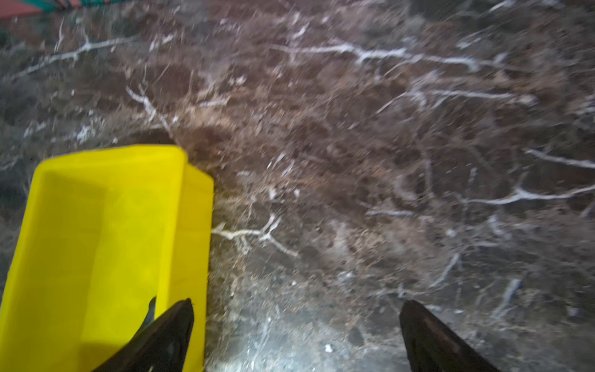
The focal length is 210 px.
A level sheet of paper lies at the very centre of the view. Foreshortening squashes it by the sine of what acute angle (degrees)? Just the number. 74
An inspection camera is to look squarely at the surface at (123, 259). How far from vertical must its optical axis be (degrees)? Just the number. 1
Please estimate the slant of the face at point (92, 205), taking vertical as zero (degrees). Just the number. 2
